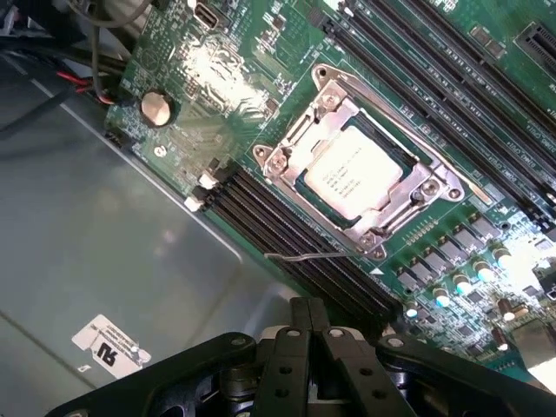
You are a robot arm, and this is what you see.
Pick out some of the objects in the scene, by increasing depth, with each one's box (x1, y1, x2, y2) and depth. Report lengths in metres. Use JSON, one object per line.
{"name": "black RAM slot", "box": [400, 0, 556, 136], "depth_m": 0.149}
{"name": "green motherboard", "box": [106, 0, 556, 380], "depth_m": 0.154}
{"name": "black RAM slot", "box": [367, 0, 556, 175], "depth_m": 0.159}
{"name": "black RAM slot", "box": [352, 13, 553, 207], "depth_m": 0.160}
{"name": "gray cable", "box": [65, 0, 154, 29], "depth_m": 0.160}
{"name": "black RAM slot", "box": [321, 20, 543, 223], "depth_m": 0.162}
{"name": "cylindrical capacitor", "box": [493, 248, 513, 270], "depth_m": 0.178}
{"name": "cylindrical capacitor", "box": [473, 261, 495, 281], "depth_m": 0.184}
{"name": "cylindrical capacitor", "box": [453, 274, 473, 295], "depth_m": 0.193}
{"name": "cylindrical capacitor", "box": [497, 298, 515, 321], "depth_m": 0.193}
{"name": "red wire", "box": [56, 71, 89, 86], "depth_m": 0.198}
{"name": "cylindrical capacitor", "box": [433, 288, 450, 308], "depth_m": 0.198}
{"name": "cylindrical capacitor", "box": [491, 327, 509, 351], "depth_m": 0.201}
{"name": "cylindrical capacitor", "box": [406, 301, 419, 319], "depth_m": 0.211}
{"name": "black RAM slot", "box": [233, 170, 397, 314], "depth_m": 0.217}

